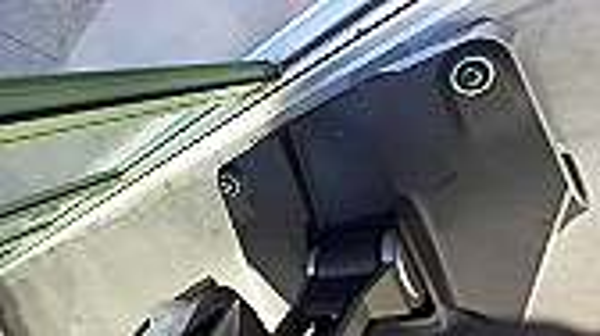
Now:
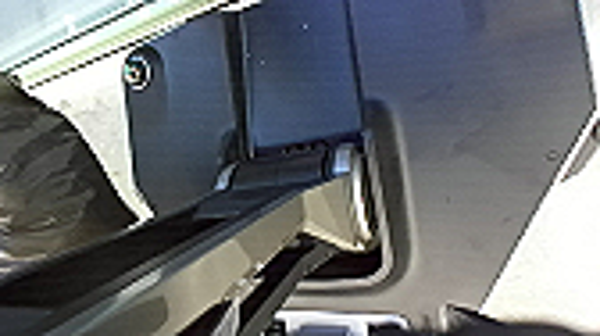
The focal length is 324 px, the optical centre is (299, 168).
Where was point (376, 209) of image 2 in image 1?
[421, 271]
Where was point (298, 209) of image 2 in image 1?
[363, 311]
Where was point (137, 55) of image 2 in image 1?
[226, 173]
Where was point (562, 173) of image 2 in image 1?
[553, 233]
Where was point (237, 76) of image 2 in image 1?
[299, 177]
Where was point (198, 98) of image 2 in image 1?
[275, 196]
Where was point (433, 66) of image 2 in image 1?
[440, 165]
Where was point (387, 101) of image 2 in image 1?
[412, 194]
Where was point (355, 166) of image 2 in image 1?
[397, 252]
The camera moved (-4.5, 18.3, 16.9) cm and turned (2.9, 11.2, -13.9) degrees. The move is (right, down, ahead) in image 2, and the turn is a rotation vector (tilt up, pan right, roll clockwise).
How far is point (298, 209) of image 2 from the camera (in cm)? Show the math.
Match in image 1: (363, 311)
Lens distortion: small
With the camera's turn undone = (363, 311) rotated by (-2.9, -11.2, 13.9) degrees = (262, 333)
Disparity in y = 333 - 209 = 124 px
Pixels from centre = 333 - 168 = 165 px
Depth = (focal length · move down - pixels from centre · move ahead) / disparity = (324 · 18.3 - 165 · 16.9) / 124 = (5929.2 - 2788.5) / 124 = 3140.7 / 124 = 25.3 cm
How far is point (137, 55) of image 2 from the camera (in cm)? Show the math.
Match in image 1: (226, 173)
Lens distortion: small
With the camera's turn undone = (226, 173) rotated by (-2.9, -11.2, 13.9) degrees = (155, 163)
Disparity in y = 163 - 55 = 108 px
Pixels from centre = 163 - 168 = -5 px
Depth = (focal length · move down - pixels from centre · move ahead) / disparity = (324 · 18.3 - (-5) · 16.9) / 108 = (5929.2 - (-84.5)) / 108 = 6013.7 / 108 = 55.7 cm
